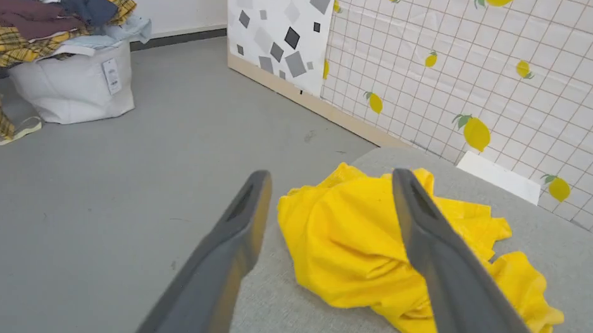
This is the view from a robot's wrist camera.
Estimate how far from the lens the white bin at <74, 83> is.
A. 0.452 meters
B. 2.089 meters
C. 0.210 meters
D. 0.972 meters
D
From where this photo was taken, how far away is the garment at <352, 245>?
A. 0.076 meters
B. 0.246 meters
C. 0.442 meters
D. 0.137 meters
B
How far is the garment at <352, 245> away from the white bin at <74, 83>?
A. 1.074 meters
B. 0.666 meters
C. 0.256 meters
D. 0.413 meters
A
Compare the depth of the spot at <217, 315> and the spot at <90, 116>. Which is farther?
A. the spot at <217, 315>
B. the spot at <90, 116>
B
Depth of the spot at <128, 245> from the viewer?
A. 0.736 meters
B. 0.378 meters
A
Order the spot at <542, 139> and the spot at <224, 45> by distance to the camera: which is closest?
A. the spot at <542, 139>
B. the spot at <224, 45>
A
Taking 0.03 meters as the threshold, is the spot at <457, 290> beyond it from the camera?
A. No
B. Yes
B
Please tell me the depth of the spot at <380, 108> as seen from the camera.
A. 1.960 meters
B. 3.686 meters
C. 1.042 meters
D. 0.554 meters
C
